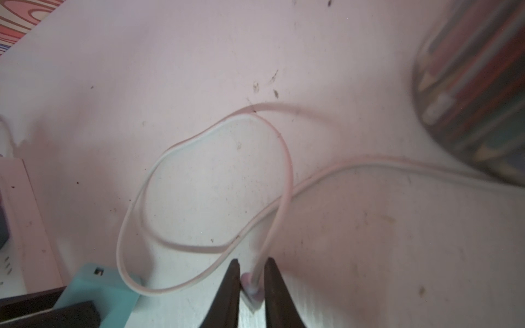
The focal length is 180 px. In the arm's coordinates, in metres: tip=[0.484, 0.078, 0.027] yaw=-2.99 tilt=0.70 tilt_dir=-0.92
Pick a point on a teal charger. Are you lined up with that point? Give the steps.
Teal charger: pixel (97, 284)
Going straight down, the gripper lands at: (260, 262)
Error right in the image: about -0.110 m
Error up in the image: about -0.022 m
Image right, in the arm's axes = (cos(yaw), sin(yaw)) = (cos(-2.99), sin(-2.99)) = (-0.989, -0.151)
Image up, in the arm's axes = (-sin(yaw), cos(yaw)) = (0.151, -0.989)
Move = error right * image right + error up * image up = -0.110 * (-0.989, -0.151) + (-0.022) * (0.151, -0.989) = (0.105, 0.038) m
Goal = tip + move = (0.484, 0.078) + (0.105, 0.038) = (0.589, 0.116) m
Distance to move = sqrt(0.105^2 + 0.038^2) = 0.112 m
Lined up (within 0.02 m)? 0.112 >= 0.02, so no
